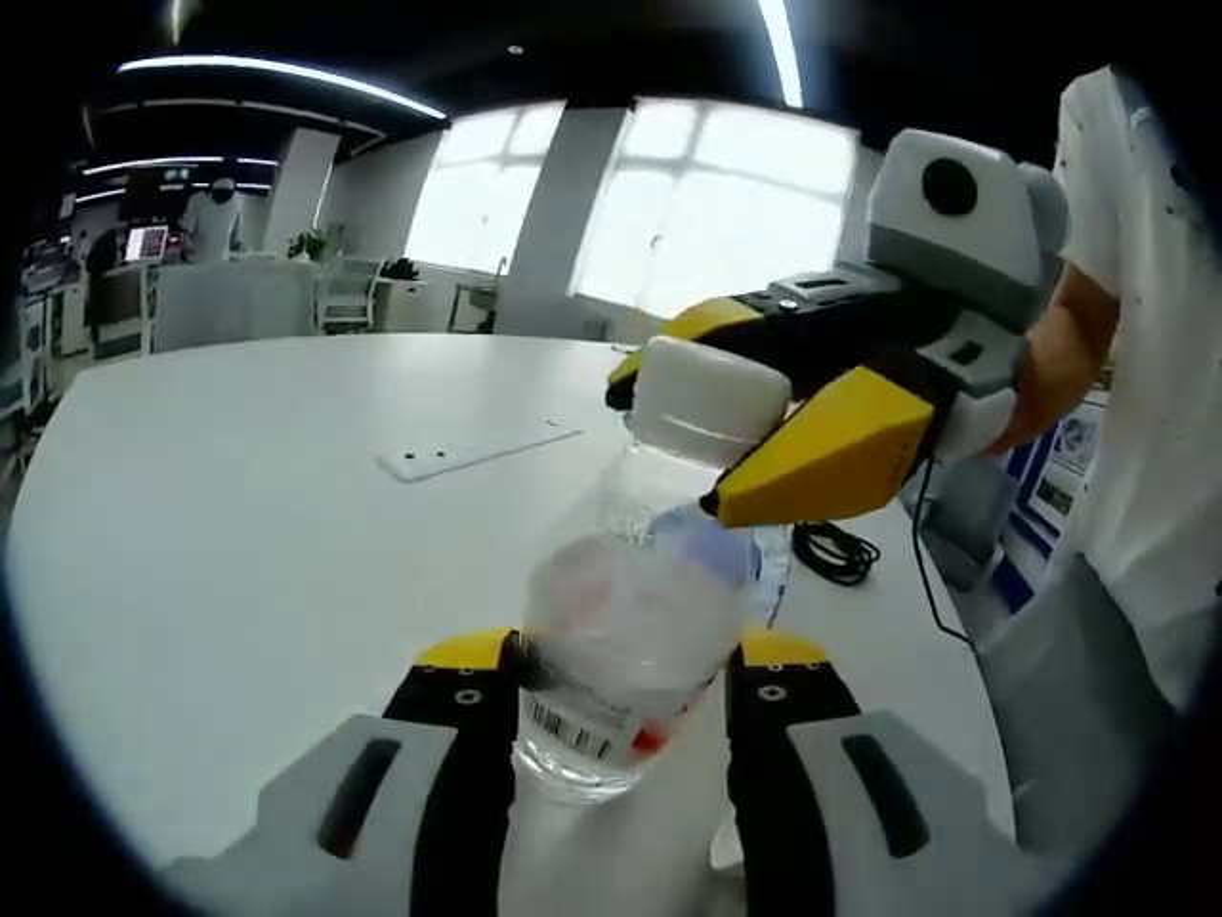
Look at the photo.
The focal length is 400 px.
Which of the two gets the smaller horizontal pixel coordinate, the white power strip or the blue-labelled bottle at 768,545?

The white power strip

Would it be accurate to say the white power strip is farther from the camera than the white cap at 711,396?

Yes

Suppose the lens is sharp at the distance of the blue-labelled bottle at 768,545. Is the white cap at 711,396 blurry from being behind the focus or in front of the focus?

In front of the focus

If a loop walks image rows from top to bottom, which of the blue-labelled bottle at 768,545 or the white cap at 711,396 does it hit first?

The white cap

